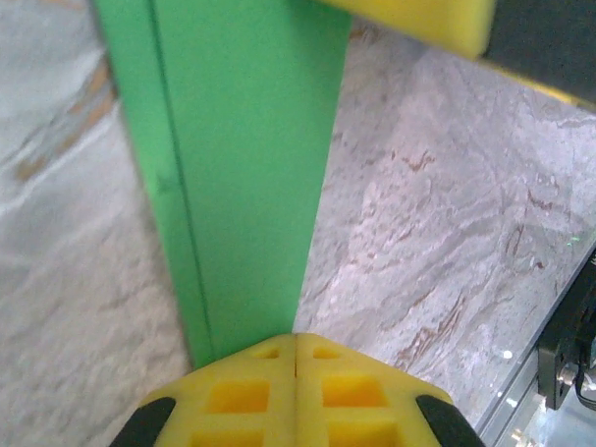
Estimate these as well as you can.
The gripper's vertical error to the green strip near (247, 162), expressed in its own frame, is 4.7 centimetres up.
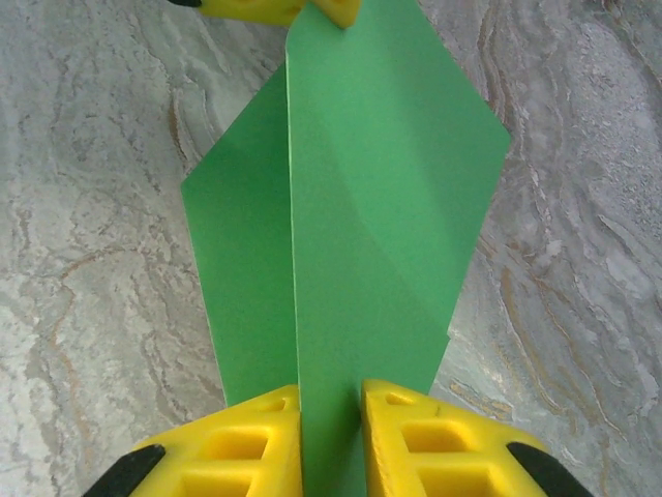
The gripper's vertical error to the paper near (383, 198), expressed in its own frame, is 3.8 centimetres up.
